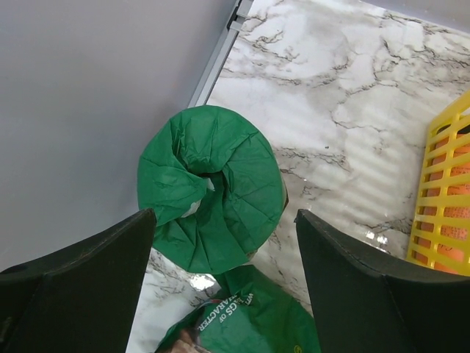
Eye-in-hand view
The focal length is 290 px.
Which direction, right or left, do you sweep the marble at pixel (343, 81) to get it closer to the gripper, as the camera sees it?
Left.

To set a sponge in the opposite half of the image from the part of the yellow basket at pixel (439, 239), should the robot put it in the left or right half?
Left.

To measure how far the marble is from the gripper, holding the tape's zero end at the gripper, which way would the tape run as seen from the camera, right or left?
Right.

